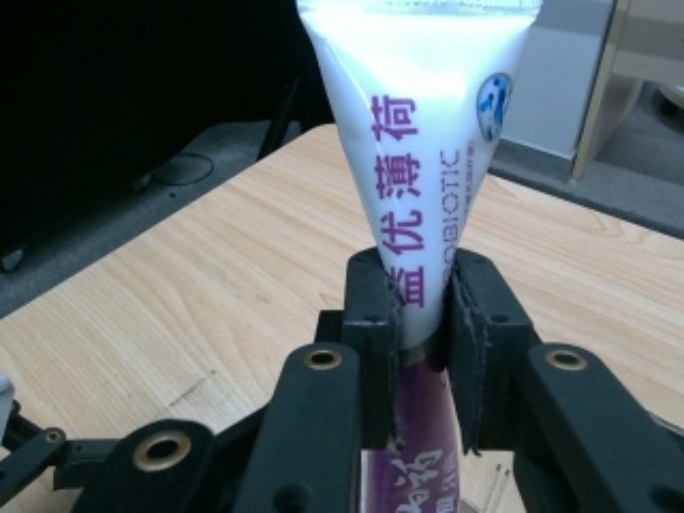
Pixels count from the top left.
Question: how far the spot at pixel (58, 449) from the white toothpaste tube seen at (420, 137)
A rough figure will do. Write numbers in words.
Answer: two hundred five millimetres

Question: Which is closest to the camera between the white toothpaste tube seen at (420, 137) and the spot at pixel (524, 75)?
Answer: the white toothpaste tube seen at (420, 137)

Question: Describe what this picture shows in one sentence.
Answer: A black robotic gripper holds a white and purple tube with Chinese writing above a light wooden tabletop.

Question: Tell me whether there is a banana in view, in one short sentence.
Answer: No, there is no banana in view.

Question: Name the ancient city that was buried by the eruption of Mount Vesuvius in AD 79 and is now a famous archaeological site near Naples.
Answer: Pompeii

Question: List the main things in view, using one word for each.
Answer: Tube, gripper, table, floor

